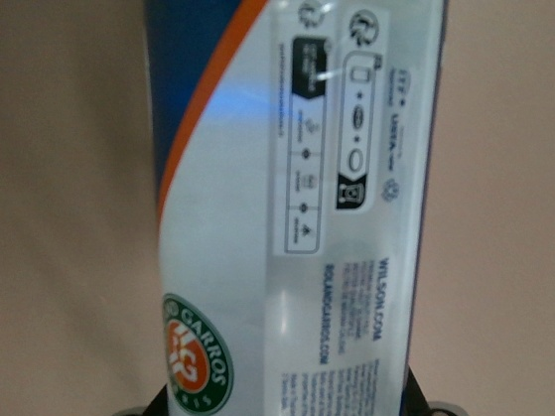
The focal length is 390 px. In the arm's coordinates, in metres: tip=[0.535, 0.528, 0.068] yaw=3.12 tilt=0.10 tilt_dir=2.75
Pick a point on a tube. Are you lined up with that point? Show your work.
Tube: at (285, 407)
Spot straight below the gripper: (290, 322)
Gap right in the picture ≈ -0.005 m
Gap up in the picture ≈ 0.030 m (as if seen from straight overhead; perspective puts the point's pixel below the landing spot)
Picture right, in the arm's axes = (cos(yaw), sin(yaw)) = (cos(3.12), sin(3.12)) = (-1.000, 0.022)
Picture up, in the arm's axes = (-sin(yaw), cos(yaw)) = (-0.022, -1.000)
Move = gap right · picture right + gap up · picture up = -0.005 · (-1.000, 0.022) + 0.030 · (-0.022, -1.000) = (0.004, -0.030) m
Target = tip + move = (0.535, 0.528) + (0.004, -0.030) = (0.539, 0.498) m
Distance to move = √(0.004² + (-0.030)²) = 0.030 m
Lined up (within 0.02 m)? 0.030 ≥ 0.02, so no
